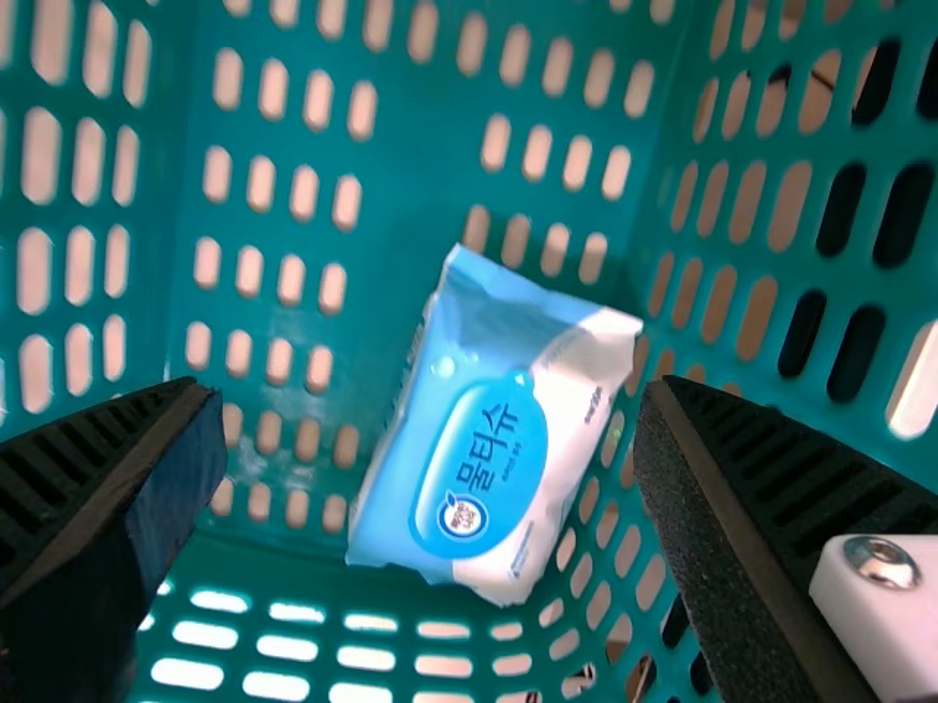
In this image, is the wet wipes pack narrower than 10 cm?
yes
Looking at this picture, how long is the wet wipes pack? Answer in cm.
13.0 cm
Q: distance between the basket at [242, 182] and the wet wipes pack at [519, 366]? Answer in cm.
13.7 cm
